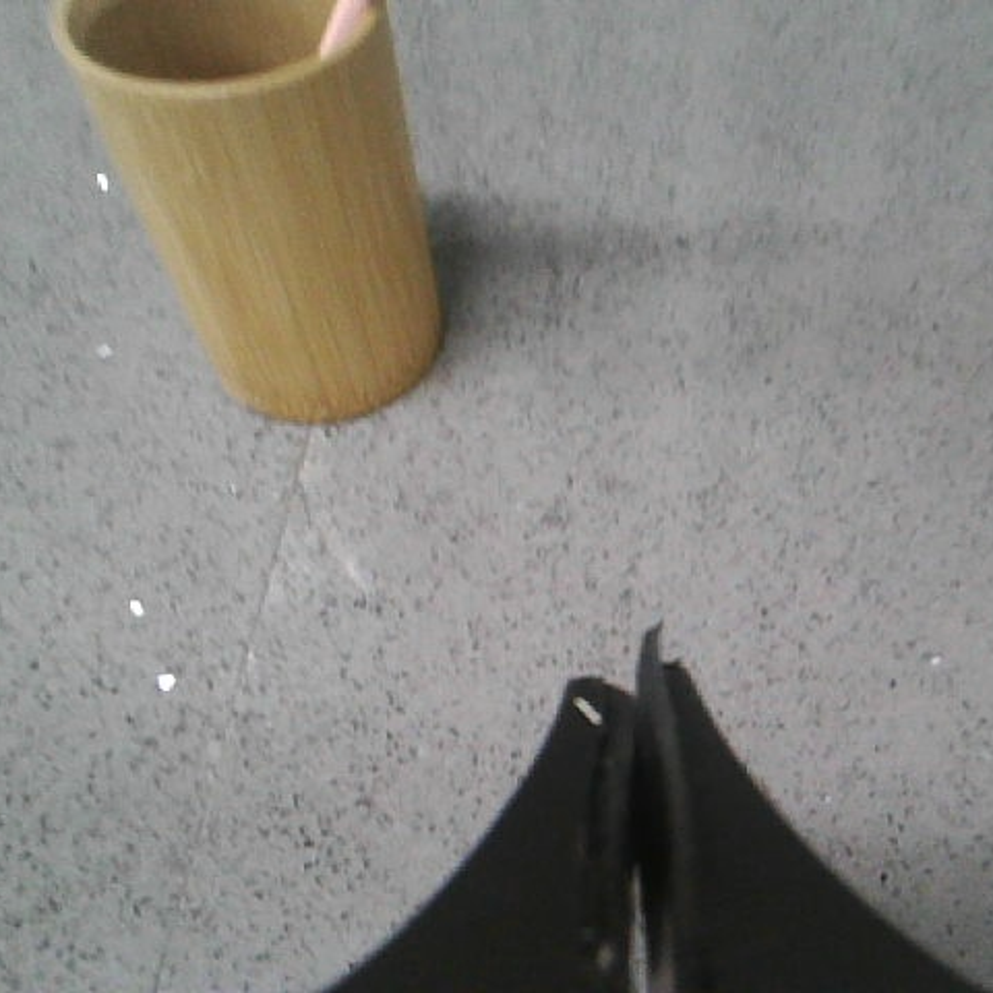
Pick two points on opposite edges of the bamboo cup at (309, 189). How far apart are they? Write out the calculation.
True size ~ 7.4 cm
Edges: (143, 219), (412, 171)
Apparent size = sqrt((412 - 143)**2 + (219 - 171)**2) = 273 px
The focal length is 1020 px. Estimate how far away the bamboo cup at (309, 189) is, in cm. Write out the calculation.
Distance = focal length * true size / apparent size = 1020 * 7.4 / 273 = 27.6 cm
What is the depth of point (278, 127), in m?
0.249
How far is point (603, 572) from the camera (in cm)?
31.3
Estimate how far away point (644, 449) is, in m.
0.339
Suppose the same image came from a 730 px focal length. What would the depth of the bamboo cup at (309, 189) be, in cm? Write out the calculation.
Distance = focal length * true size / apparent size = 730 * 7.4 / 273 = 19.8 cm
